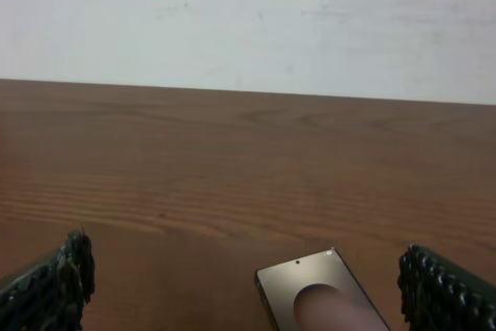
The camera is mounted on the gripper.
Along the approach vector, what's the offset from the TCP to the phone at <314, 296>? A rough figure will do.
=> roughly 11 cm
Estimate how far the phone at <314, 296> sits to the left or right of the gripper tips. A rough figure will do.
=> 5 cm to the right
